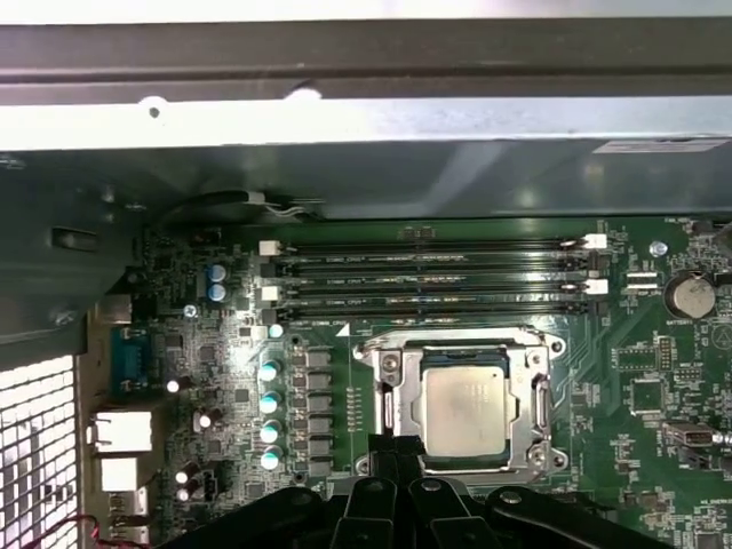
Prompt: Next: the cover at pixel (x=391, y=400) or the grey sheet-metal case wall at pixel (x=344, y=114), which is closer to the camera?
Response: The grey sheet-metal case wall

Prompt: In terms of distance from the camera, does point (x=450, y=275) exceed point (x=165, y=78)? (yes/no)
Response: Yes

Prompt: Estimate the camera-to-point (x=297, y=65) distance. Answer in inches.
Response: Roughly 2.7 inches

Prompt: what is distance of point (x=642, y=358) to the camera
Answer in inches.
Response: Roughly 8.7 inches

